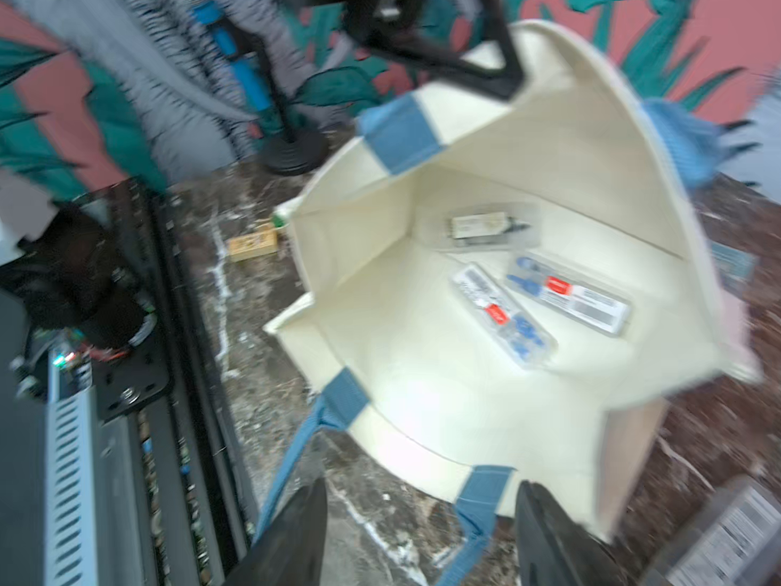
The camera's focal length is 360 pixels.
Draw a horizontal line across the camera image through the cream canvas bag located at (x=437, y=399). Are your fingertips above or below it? The fingertips appear below the cream canvas bag located at (x=437, y=399) in the camera image.
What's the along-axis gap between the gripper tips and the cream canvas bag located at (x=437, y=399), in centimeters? Measured along the approach axis, the fingertips are short of the cream canvas bag located at (x=437, y=399) by 20 centimeters.
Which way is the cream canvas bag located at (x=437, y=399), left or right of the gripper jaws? To reach the cream canvas bag located at (x=437, y=399), the hand has to go right.
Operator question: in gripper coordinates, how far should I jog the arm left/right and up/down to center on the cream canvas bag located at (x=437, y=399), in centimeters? To line the gripper up with the cream canvas bag located at (x=437, y=399) in its own frame, it should move 2 centimeters right and 14 centimeters down.
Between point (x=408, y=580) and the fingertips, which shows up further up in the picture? The fingertips are further up in the picture.
